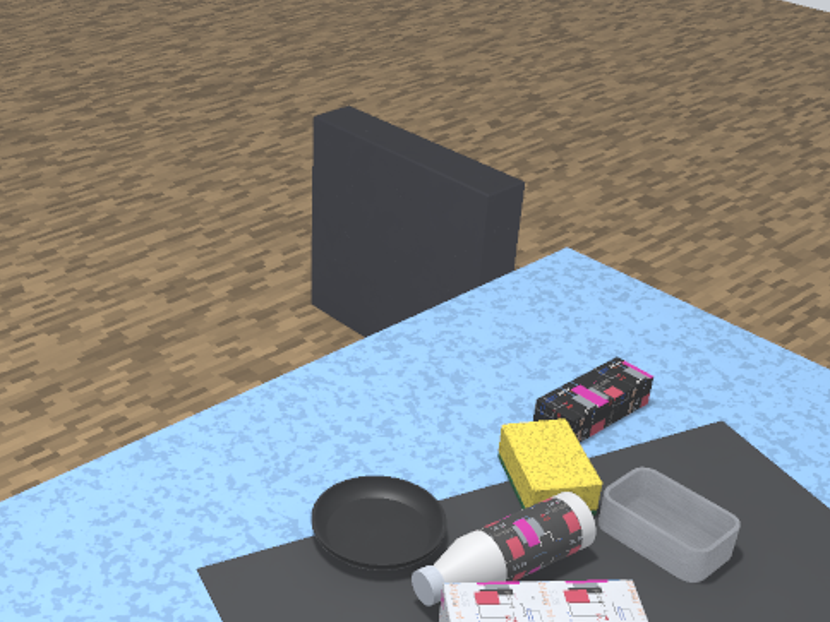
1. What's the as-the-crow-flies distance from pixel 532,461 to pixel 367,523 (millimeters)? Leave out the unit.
160
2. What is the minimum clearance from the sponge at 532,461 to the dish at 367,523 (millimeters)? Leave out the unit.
77
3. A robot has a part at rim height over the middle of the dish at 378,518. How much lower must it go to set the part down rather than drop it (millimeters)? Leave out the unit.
15
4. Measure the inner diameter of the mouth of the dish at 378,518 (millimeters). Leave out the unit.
114
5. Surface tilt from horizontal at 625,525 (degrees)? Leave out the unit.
90
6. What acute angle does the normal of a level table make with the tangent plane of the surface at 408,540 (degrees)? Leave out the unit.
90
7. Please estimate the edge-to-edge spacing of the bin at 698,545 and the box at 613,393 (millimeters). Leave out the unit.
83
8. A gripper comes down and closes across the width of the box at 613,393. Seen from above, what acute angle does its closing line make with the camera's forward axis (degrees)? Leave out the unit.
43
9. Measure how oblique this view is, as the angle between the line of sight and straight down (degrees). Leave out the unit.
59
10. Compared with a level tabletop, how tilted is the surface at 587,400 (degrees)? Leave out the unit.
1
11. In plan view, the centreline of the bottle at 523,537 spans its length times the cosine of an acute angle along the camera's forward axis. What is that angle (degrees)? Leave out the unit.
52
